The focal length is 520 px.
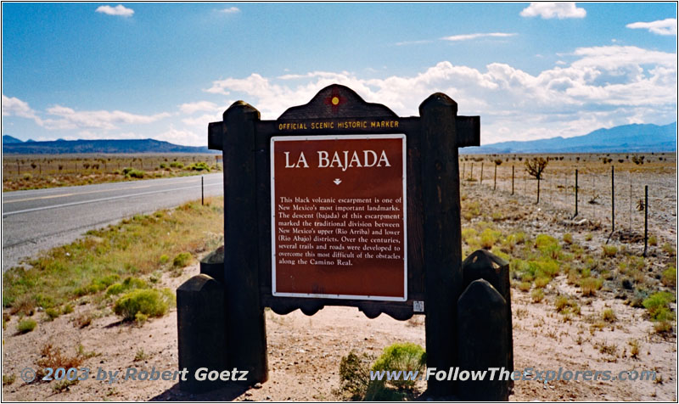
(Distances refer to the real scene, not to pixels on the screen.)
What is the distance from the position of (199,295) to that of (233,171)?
1.11m

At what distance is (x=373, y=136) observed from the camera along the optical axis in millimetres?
4316

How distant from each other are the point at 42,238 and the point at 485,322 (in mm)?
13157

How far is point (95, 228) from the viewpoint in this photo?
49.3 ft

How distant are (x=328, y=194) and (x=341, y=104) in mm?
768

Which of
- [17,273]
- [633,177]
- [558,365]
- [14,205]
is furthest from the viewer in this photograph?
[633,177]

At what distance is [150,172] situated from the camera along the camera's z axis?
53.8m

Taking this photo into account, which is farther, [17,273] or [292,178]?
[17,273]

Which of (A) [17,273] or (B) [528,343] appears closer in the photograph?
(B) [528,343]

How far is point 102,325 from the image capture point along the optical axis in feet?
22.9

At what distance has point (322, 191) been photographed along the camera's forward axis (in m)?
4.46

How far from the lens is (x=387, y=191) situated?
4.32 metres

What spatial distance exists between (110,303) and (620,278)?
8.79m

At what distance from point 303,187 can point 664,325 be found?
5234 mm

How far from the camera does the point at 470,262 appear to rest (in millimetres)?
4449

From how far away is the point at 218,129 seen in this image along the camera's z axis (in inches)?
183

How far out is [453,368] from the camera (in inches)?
167

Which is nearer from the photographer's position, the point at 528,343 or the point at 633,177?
the point at 528,343

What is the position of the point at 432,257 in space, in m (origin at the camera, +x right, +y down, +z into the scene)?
(0.75, 0.45, 4.19)

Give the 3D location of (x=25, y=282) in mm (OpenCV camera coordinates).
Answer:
(-5658, 1447, 9414)

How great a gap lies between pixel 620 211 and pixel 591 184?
15116 millimetres

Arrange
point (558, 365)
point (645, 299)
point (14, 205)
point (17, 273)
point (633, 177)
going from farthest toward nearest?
point (633, 177) → point (14, 205) → point (17, 273) → point (645, 299) → point (558, 365)

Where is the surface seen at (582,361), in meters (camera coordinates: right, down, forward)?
(2.59, 1.70, 5.55)
